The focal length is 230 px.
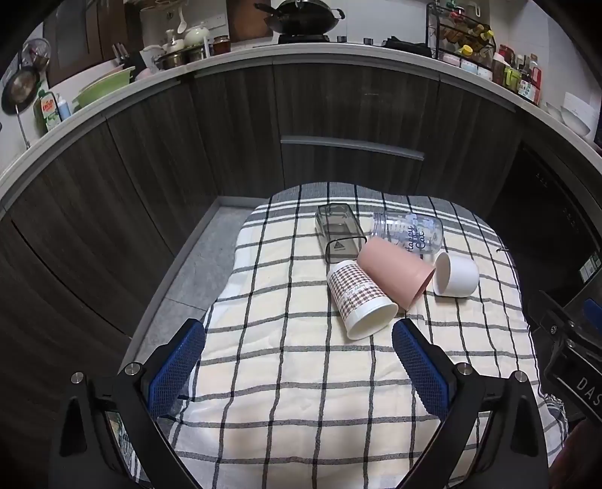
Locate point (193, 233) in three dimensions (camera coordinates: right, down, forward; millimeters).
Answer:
(-504, -104, 1030)

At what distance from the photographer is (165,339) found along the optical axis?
2.550ft

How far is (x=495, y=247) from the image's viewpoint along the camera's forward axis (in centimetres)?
38.0

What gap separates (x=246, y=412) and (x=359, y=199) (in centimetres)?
45.5

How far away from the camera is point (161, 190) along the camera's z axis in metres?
0.76

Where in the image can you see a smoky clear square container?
(336, 233)

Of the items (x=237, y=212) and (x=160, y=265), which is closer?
(x=160, y=265)

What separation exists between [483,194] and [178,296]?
57.24 inches

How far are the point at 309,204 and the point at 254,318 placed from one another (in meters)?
0.27

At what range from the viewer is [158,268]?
81.5 centimetres

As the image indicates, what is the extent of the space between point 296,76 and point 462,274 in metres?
0.81

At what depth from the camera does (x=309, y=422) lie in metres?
0.22

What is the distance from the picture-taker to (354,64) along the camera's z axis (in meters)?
0.57

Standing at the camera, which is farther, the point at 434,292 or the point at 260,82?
the point at 260,82

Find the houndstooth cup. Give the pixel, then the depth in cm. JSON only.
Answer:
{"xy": [358, 301], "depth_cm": 26.7}

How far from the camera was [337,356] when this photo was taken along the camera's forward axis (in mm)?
282

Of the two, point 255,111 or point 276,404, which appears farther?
point 255,111

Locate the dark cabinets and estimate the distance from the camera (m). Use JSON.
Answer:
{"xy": [338, 112], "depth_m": 0.736}

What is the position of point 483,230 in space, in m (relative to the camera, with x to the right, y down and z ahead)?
(0.438, -0.059, 0.415)

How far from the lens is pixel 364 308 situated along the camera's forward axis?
255 millimetres

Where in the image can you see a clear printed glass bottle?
(408, 231)
